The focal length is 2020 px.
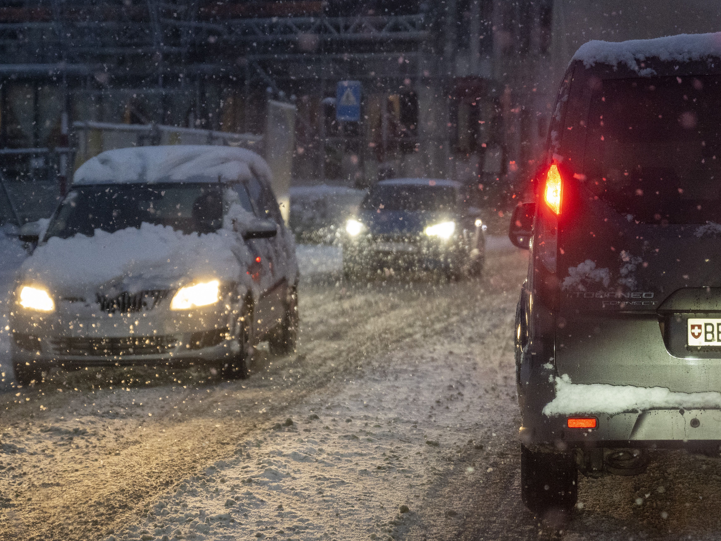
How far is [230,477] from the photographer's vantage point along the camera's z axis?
10.5 meters

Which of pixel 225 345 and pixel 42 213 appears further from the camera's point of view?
pixel 42 213

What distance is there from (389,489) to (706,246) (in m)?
2.85

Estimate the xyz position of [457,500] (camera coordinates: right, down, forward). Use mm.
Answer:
(471, 1122, 9825)

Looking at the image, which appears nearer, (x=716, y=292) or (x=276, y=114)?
(x=716, y=292)

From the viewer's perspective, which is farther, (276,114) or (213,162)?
(276,114)

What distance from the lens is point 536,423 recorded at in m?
8.31

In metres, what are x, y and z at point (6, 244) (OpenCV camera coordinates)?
(-6.52, -0.47, 37.01)

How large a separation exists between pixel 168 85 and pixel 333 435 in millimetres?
51450

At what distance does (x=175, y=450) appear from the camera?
38.4ft

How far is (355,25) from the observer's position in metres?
63.2

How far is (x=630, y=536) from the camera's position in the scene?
8.75 metres

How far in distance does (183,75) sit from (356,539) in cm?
5382

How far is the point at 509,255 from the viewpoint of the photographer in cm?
4106

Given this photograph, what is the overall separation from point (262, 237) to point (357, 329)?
4721mm

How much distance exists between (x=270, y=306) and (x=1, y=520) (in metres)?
8.06

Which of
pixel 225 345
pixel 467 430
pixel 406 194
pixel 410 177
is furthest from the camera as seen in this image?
pixel 410 177

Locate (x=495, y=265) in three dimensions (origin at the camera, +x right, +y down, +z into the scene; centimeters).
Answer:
(248, -10, 3705)

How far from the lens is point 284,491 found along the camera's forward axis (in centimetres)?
1004

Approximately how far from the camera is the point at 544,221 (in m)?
8.46

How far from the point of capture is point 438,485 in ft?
33.9

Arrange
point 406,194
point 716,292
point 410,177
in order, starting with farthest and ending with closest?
point 410,177, point 406,194, point 716,292

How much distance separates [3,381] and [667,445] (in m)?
9.01
